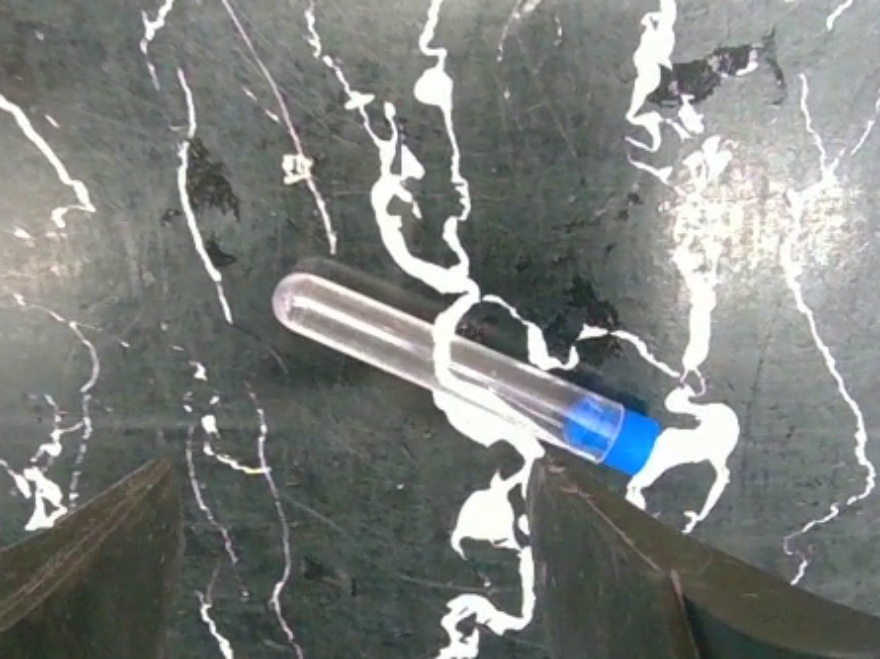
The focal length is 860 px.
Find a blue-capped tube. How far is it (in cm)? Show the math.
Position in the image: (321, 309)
Opposite edges: (275, 291), (649, 451)
Size in the image = sqrt((649 - 275)^2 + (451 - 291)^2) = 407 px
True size: about 8.7 cm
Distance from the camera = focal length * true size / size in the image = 860 * 8.7 / 407 = 18.4 cm
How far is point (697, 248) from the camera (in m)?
0.168
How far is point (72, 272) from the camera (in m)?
0.196
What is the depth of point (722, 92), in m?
0.156
